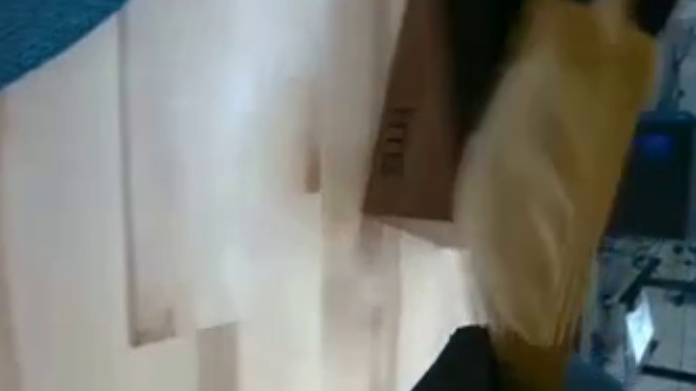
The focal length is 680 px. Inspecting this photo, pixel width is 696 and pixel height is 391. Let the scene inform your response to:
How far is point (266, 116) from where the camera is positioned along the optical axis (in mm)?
256

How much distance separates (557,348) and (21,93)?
0.159m

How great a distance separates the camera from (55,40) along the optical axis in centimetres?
19.3

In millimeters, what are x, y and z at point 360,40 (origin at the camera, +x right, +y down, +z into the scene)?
(7, -65, 295)

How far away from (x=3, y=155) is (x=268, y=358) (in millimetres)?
119

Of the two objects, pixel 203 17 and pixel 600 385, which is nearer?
pixel 600 385

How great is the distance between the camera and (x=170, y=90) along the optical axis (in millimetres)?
224

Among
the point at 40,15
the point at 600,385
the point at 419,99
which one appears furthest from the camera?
the point at 419,99

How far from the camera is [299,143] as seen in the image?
27.0 centimetres

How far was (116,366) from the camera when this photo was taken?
0.213m

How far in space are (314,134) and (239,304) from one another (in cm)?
7.3

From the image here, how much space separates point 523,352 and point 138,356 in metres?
0.163

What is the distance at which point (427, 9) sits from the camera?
317mm

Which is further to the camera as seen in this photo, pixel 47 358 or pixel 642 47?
pixel 47 358

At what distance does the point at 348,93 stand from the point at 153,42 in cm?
9.3

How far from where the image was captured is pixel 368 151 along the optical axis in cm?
30.5

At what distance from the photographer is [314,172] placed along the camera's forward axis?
0.277 meters

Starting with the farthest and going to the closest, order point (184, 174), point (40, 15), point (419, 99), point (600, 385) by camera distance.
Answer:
1. point (419, 99)
2. point (184, 174)
3. point (40, 15)
4. point (600, 385)

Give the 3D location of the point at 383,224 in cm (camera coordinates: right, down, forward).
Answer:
(1.8, 1.4, 31.7)

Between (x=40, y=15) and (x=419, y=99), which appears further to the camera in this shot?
(x=419, y=99)

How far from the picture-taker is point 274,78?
0.259m

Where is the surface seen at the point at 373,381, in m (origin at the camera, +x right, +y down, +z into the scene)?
(0.012, 0.088, 0.316)

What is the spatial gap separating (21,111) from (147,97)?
0.037 meters
